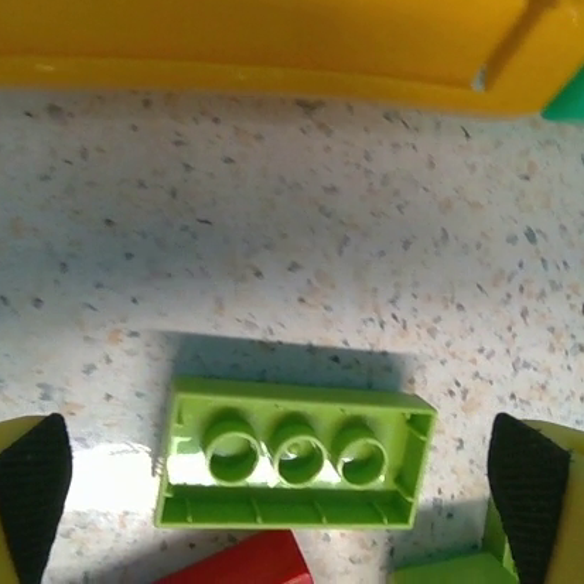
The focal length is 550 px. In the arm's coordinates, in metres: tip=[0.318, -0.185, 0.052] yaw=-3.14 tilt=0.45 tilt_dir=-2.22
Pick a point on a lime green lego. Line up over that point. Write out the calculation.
Lime green lego: pixel (262, 456)
Where the gripper would land: (233, 367)
Offset right in the image ≈ 0.006 m
Offset up in the image ≈ -0.021 m
Image right, in the arm's axes = (cos(yaw), sin(yaw)) = (cos(-3.14), sin(-3.14)) = (-1.000, -0.002)
Image up, in the arm's axes = (-sin(yaw), cos(yaw)) = (0.002, -1.000)
Move = offset right × image right + offset up × image up = 0.006 × (-1.000, -0.002) + (-0.021) × (0.002, -1.000) = (-0.006, 0.021) m
Target = tip + move = (0.318, -0.185) + (-0.006, 0.021) = (0.312, -0.164) m
Length of the move = √((-0.006)² + 0.021²) = 0.022 m
Lined up before the move (within 0.02 m)? 0.022 ≥ 0.02, so no
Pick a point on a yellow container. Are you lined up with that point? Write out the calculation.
Yellow container: pixel (453, 7)
Where the gripper would land: (233, 367)
Offset right in the image ≈ 0.030 m
Offset up in the image ≈ 0.074 m
Image right, in the arm's axes = (cos(yaw), sin(yaw)) = (cos(-3.14), sin(-3.14)) = (-1.000, -0.002)
Image up, in the arm's axes = (-sin(yaw), cos(yaw)) = (0.002, -1.000)
Move = offset right × image right + offset up × image up = 0.030 × (-1.000, -0.002) + 0.074 × (0.002, -1.000) = (-0.030, -0.074) m
Target = tip + move = (0.318, -0.185) + (-0.030, -0.074) = (0.288, -0.259) m
Length of the move = √((-0.030)² + (-0.074)²) = 0.080 m
Lined up (within 0.02 m)? 0.080 ≥ 0.02, so no
